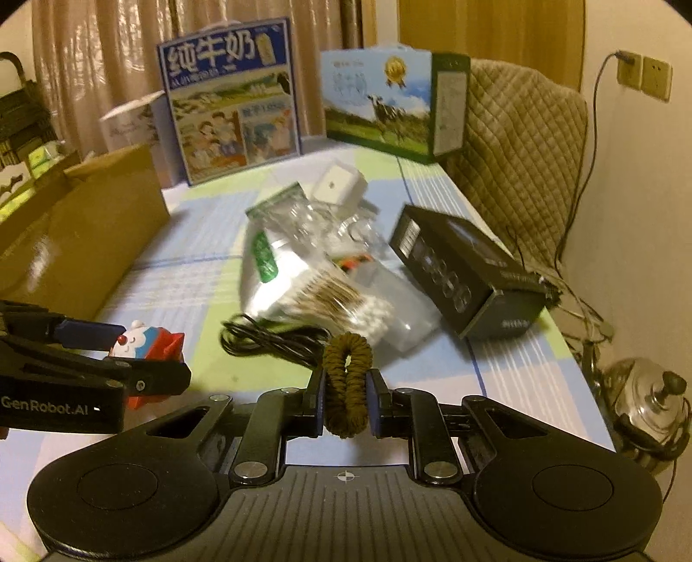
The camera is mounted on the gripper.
I want to know how far the cardboard box near (82, 233) is from the camera. Measure in cm. Return JSON. Answer: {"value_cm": 25.6}
dist the spot at (586, 367) to the cardboard box near (82, 233) in cm? Return JSON. Answer: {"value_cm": 71.8}
does the spot at (261, 79) sit closer to the lens than the spot at (549, 92) does
Return JSON. Answer: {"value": true}
how far away is the spot at (157, 112) from the camera in this shot
Measure in cm. Return JSON. Answer: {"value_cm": 42.5}
What is the depth value of the spot at (586, 367) in cm? Return JSON. Answer: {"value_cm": 41.3}
Need depth of the spot at (568, 192) from the camera. Measure in cm. Return JSON. Answer: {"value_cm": 68.3}
Say which is nearer to the lens: the spot at (523, 166) or the spot at (204, 336). Return JSON. Answer: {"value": "spot at (204, 336)"}
Based on this photo, what's the distance between the spot at (204, 336) and the spot at (549, 92) in cm? Return JSON. Answer: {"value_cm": 84.4}
